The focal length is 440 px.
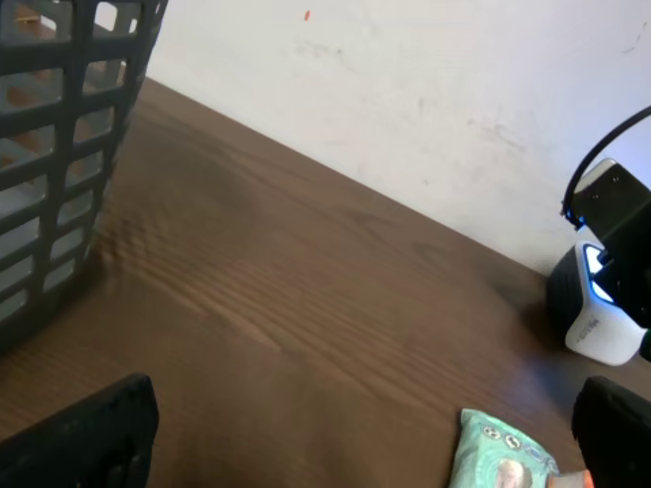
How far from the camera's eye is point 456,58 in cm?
51.4

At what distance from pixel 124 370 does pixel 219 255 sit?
0.440 feet

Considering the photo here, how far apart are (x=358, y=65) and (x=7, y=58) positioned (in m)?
0.47

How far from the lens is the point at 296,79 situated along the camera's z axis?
57.4cm

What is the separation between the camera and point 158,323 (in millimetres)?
301

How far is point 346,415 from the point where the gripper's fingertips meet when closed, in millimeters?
218

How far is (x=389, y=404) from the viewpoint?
317mm

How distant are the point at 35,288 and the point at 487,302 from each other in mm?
417

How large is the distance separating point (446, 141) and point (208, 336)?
398 mm

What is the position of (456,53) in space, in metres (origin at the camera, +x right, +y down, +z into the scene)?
(0.156, -0.227, 0.511)

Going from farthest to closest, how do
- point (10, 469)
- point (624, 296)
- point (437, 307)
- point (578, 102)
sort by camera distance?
point (578, 102) > point (437, 307) > point (624, 296) > point (10, 469)

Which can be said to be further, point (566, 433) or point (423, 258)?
point (423, 258)

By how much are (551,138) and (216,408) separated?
488mm

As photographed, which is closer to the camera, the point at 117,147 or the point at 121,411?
the point at 121,411

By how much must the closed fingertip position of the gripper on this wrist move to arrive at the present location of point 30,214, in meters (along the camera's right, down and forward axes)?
(-0.126, -0.046, 0.093)

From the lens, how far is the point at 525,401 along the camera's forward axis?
1.233ft

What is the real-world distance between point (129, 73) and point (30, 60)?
5.3cm

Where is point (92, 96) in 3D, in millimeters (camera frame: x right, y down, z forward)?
(-91, -58, 180)

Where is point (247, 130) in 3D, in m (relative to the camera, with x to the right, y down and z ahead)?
(-0.103, -0.152, 0.602)

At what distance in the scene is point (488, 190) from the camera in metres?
0.57

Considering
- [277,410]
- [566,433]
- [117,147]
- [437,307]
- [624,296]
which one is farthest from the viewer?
[437,307]

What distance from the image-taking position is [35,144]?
0.18 meters

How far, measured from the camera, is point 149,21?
18.4 centimetres

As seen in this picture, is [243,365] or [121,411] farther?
[243,365]

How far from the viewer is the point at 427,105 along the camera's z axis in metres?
0.55

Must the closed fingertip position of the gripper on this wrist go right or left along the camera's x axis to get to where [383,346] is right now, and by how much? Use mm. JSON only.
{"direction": "right", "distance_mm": 42}

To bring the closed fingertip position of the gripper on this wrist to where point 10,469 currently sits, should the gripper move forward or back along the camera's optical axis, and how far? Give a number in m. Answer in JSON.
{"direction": "back", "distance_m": 0.030}
